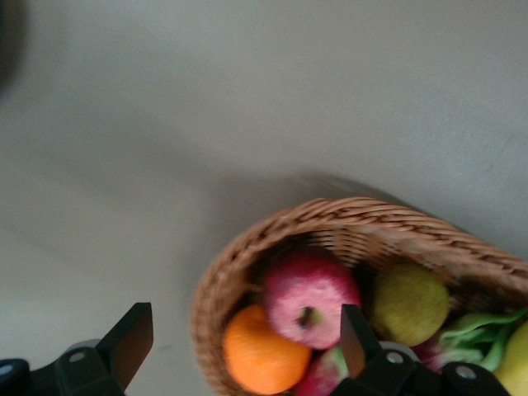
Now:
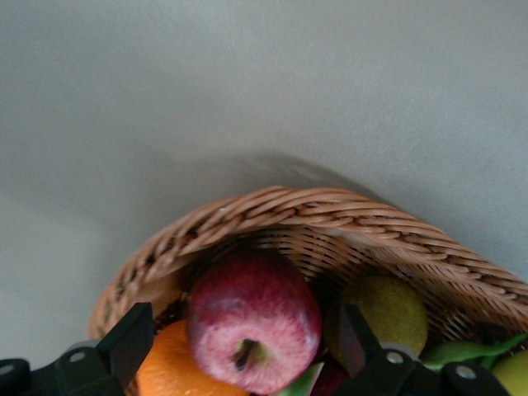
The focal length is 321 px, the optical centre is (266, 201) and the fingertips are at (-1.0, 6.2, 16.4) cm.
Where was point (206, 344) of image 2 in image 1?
[277, 310]
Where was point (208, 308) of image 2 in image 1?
[277, 285]
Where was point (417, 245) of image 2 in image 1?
[428, 234]
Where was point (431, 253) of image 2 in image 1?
[440, 240]
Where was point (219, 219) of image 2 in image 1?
[281, 223]
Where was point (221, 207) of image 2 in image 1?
[281, 215]
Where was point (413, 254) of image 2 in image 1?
[428, 242]
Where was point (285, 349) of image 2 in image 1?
[333, 312]
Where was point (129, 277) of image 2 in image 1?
[217, 269]
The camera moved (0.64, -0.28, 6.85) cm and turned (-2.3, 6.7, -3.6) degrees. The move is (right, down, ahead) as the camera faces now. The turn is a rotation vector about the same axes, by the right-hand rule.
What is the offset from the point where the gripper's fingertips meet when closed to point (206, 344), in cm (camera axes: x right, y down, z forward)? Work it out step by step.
Same point in image 1: (277, 310)
Lens distortion: small
Without the rotation = (277, 310) rotated by (2.3, -6.7, 3.6) degrees = (233, 296)
Parallax in y = 296 - 344 = -48 px
Pixels from centre = 296 - 201 = 95 px
Depth = (focal length * move down - pixels from centre * move ahead) / parallax = (321 * (-0.28) - 95 * 6.85) / (-48) = (-89.88 - 650.75) / (-48) = -740.63 / (-48) = 15.4 cm
Right of the camera = (x - centre x) * depth / focal length = (206 - 266) * 15.4 / 321 = -2.9 cm
Down from the camera = (y - centre y) * depth / focal length = (344 - 201) * 15.4 / 321 = 6.9 cm
From the fingertips = (right, down, depth) - fingertips = (-2.9, 6.9, 15.4) - (-1.0, 6.2, 16.4) = (-1.9, 0.7, -1.0) cm
Would the fingertips close on that exact spot? yes
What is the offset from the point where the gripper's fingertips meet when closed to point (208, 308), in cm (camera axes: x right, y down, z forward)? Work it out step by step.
Same point in image 1: (277, 285)
Lens distortion: small
Without the rotation = (277, 285) rotated by (2.3, -6.7, 3.6) degrees = (235, 271)
Parallax in y = 271 - 308 = -37 px
Pixels from centre = 271 - 201 = 70 px
Depth = (focal length * move down - pixels from centre * move ahead) / parallax = (321 * (-0.28) - 70 * 6.85) / (-37) = (-89.88 - 479.5) / (-37) = -569.38 / (-37) = 15.4 cm
Right of the camera = (x - centre x) * depth / focal length = (208 - 266) * 15.4 / 321 = -2.8 cm
Down from the camera = (y - centre y) * depth / focal length = (308 - 201) * 15.4 / 321 = 5.1 cm
From the fingertips = (right, down, depth) - fingertips = (-2.8, 5.1, 15.4) - (-1.0, 6.2, 16.4) = (-1.8, -1.1, -1.0) cm
Would the fingertips close on that exact spot? maybe
